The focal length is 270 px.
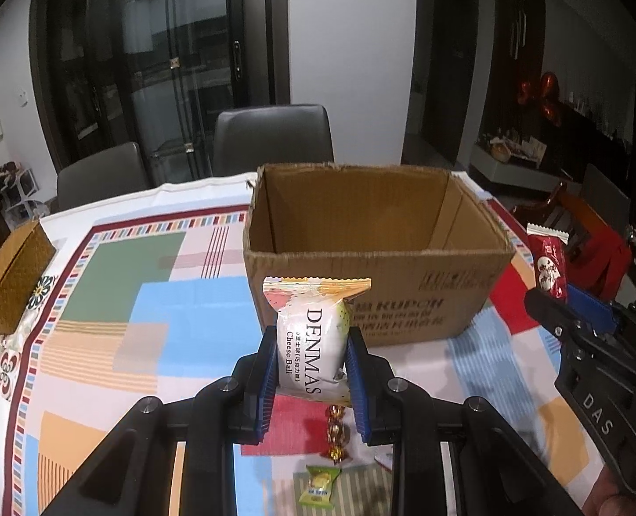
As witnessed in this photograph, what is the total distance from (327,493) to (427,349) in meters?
0.196

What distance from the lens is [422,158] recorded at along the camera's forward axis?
2.625 meters

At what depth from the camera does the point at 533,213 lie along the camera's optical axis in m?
0.637

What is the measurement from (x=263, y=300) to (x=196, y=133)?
1.440m

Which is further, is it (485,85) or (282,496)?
(485,85)

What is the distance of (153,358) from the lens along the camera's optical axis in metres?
0.270

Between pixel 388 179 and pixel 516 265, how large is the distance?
310 mm

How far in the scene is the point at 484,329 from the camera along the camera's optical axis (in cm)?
30.3

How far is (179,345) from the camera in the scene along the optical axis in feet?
0.942

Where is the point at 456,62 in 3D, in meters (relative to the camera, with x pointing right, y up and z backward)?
(1.498, 2.120, -2.054)

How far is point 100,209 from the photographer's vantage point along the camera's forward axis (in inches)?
21.41

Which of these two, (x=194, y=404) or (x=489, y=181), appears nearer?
(x=194, y=404)

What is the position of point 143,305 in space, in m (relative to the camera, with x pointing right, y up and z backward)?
(-0.252, -0.067, -0.329)

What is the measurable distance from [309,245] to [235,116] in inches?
25.60

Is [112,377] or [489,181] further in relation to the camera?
[489,181]

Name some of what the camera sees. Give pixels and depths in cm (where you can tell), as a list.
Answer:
- open cardboard box (377, 292)
- white cheese-ball packet (313, 341): 10.2 cm
- tabletop (149, 301): 33.5 cm

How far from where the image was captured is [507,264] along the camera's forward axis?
20.2 cm

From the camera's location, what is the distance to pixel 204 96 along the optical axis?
1149mm
